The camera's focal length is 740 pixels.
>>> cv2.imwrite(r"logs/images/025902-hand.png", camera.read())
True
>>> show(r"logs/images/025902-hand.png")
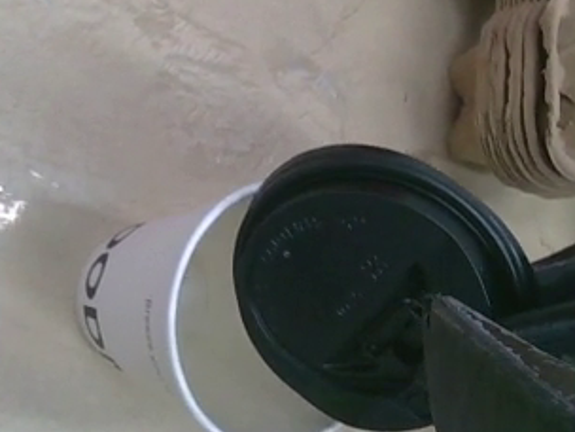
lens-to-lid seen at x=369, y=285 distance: 0.22 meters
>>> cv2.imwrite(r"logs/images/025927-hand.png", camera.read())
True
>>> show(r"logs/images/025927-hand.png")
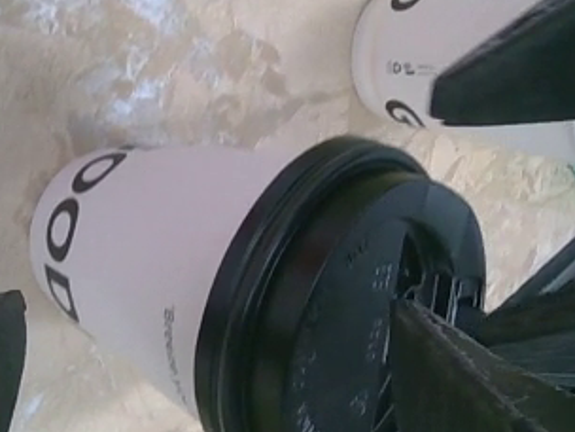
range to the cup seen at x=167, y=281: 0.17 meters
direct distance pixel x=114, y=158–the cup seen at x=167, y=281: 0.07 meters
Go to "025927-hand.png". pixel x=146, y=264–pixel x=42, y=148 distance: 0.08 meters
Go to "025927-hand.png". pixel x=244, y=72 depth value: 0.29 meters
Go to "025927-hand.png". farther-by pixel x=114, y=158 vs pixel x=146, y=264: 0.05 meters
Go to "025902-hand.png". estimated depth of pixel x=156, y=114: 0.34 meters
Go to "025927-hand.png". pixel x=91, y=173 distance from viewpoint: 0.22 meters
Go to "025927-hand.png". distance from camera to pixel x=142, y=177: 0.20 meters
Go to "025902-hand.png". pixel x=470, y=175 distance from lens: 0.46 meters
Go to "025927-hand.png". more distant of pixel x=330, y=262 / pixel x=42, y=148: pixel x=42, y=148
